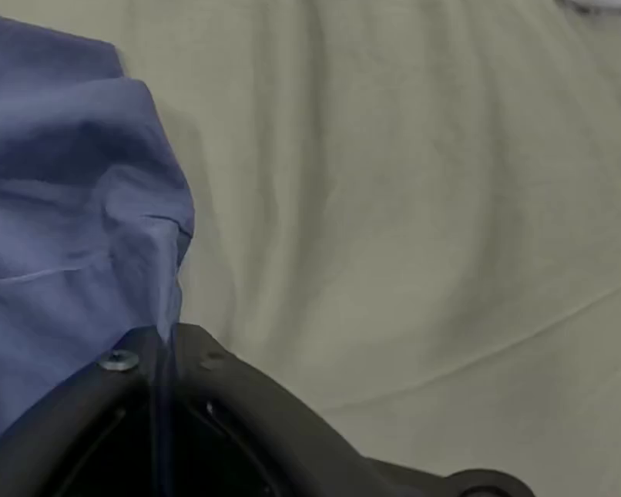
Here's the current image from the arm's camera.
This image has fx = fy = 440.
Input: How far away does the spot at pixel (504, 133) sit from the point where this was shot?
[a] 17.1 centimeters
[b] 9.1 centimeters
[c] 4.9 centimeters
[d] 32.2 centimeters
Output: a
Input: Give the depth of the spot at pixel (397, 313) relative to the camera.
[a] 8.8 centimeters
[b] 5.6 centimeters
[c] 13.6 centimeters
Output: c
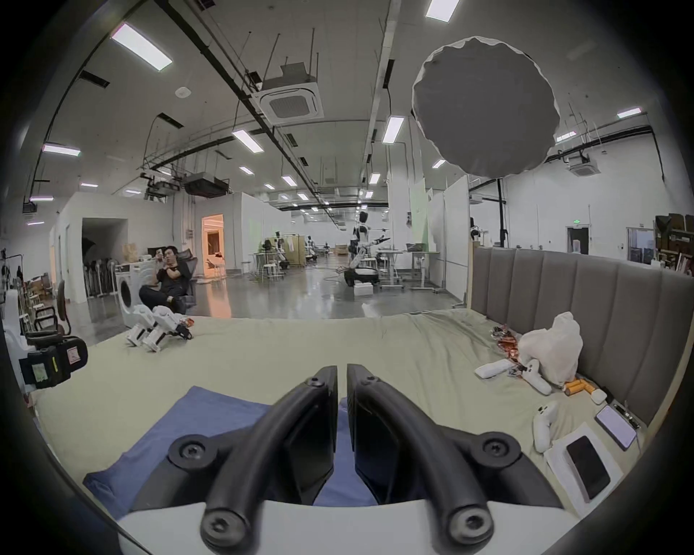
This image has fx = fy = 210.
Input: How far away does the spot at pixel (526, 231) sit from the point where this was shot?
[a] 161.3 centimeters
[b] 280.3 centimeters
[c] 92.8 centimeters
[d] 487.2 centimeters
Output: d
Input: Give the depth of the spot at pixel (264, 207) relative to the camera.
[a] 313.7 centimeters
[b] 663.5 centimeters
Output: b
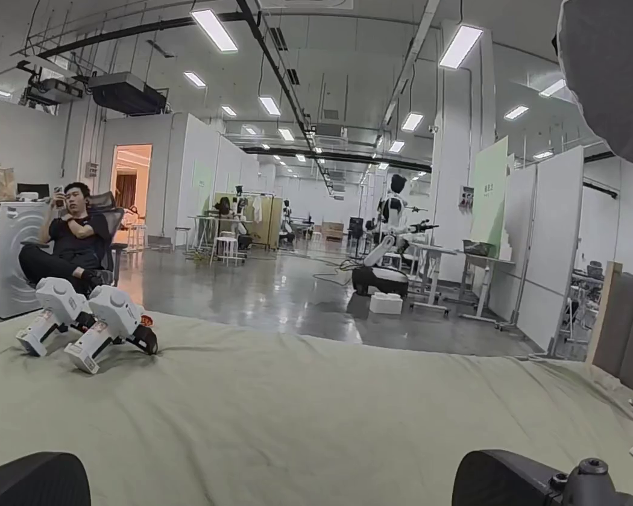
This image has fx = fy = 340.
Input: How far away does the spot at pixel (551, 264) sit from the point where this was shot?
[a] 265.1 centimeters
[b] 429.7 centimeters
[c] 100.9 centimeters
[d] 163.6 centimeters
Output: a
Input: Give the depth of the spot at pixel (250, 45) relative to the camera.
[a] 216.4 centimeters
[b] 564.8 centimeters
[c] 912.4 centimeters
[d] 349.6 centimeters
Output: b
